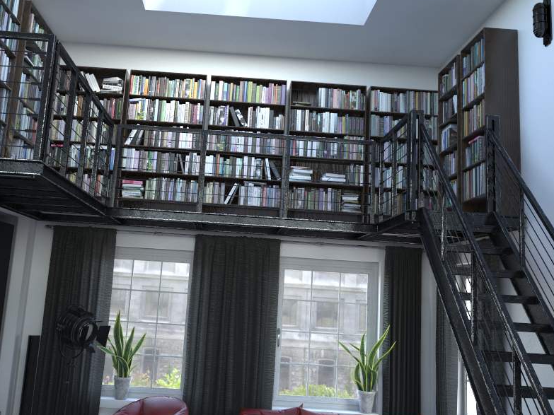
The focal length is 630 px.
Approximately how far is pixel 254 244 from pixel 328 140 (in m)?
1.48

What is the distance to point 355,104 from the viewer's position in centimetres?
703

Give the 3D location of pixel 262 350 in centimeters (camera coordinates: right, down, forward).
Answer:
(-16, 152, 679)

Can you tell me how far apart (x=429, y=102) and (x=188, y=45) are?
9.23 ft

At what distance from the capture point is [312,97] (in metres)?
7.26

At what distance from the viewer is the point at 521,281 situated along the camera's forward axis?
14.9 feet

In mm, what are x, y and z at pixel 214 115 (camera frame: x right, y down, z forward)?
(-697, -1018, 6870)

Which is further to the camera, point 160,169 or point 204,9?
point 160,169

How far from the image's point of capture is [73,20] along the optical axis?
21.3ft

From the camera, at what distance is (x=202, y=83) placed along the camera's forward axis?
691 cm

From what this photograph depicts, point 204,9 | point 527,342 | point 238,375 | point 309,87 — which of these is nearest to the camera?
point 527,342

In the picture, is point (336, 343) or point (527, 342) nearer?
point (527, 342)

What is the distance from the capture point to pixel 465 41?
261 inches

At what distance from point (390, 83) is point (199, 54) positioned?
2.26 m

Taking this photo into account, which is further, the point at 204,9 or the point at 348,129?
the point at 348,129

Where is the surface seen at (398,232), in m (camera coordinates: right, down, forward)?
(1.18, 0.24, 6.20)

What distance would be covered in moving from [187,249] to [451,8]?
3.67 m

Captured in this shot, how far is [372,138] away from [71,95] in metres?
3.66

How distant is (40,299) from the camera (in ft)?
22.1

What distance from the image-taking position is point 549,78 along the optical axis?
15.9 ft

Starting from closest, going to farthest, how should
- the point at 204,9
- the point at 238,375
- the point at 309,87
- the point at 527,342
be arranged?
the point at 527,342, the point at 204,9, the point at 238,375, the point at 309,87

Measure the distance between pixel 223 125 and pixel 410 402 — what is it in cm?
357

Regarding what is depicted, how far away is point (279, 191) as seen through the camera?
22.4ft
